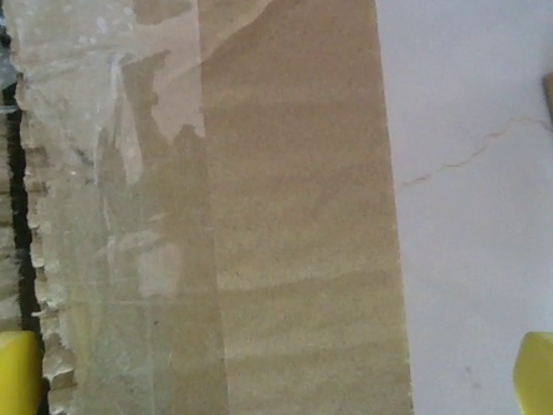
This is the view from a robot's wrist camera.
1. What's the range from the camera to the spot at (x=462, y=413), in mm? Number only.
295
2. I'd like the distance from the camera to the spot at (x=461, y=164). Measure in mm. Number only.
290
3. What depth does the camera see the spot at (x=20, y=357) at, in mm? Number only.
89
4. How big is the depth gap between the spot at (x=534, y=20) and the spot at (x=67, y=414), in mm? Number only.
216
